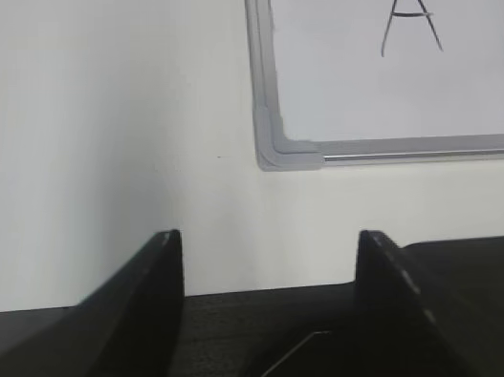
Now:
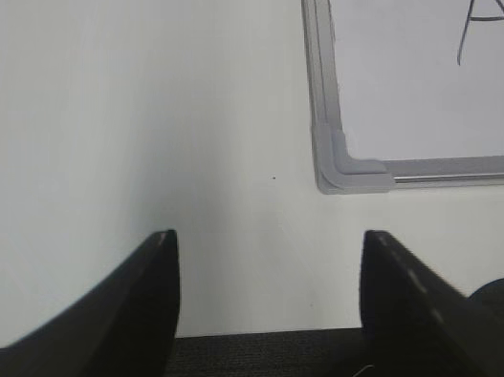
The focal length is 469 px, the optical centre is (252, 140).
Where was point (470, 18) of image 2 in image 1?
[393, 13]
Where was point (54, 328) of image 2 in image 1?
on the gripper
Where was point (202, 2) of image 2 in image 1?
out of view
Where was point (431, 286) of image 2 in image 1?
on the gripper
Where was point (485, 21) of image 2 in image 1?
[406, 17]
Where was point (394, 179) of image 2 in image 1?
[324, 158]
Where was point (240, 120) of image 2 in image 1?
[187, 104]
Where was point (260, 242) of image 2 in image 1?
[205, 216]
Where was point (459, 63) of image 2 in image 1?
[382, 55]
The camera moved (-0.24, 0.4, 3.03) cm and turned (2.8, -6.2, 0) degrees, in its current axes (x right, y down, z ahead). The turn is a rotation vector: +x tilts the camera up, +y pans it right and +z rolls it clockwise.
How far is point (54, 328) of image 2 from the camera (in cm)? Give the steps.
Same point in image 1: it moves with the camera, so can't triangulate
Depth by eye ≈ 7.6 cm
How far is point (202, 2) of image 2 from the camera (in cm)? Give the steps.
Same point in image 1: out of view, so can't triangulate
Depth by eye ≈ 37.3 cm
